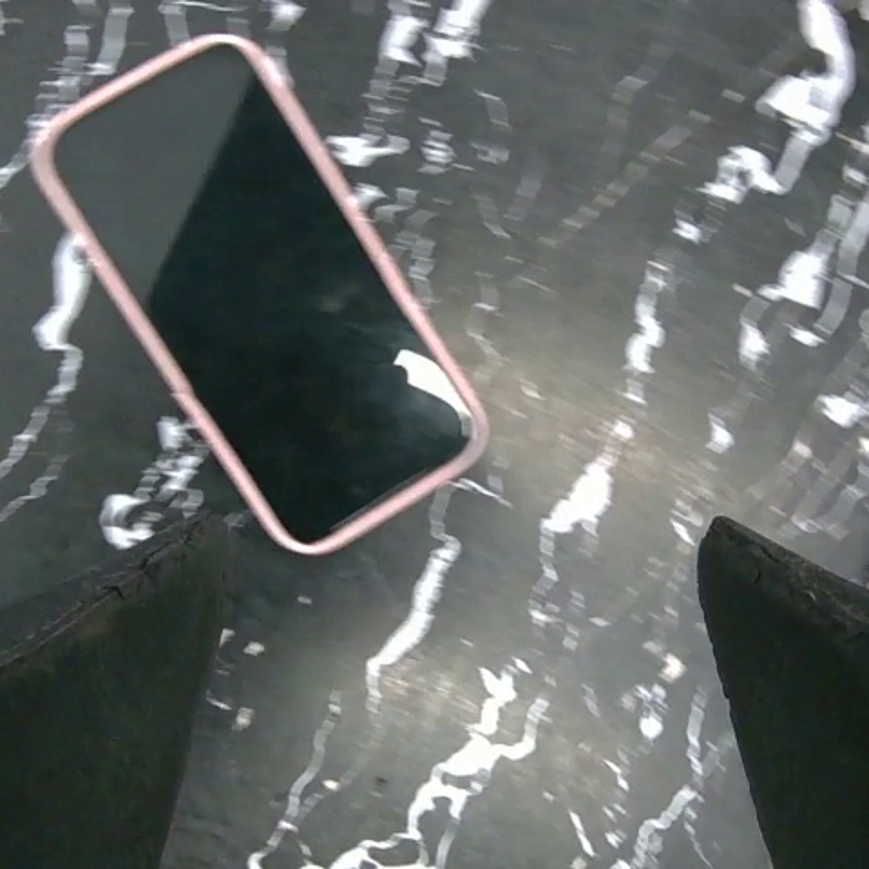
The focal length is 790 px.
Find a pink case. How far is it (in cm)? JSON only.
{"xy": [44, 162], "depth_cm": 22.8}
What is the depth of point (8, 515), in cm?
24.2
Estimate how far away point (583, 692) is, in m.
0.27
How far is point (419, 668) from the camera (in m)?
0.26
